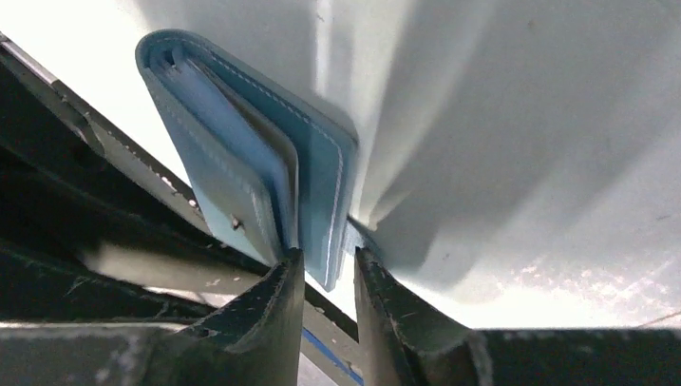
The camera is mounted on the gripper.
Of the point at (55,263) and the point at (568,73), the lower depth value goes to the point at (568,73).
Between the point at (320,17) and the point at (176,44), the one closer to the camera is the point at (320,17).
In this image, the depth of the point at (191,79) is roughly 130 mm.
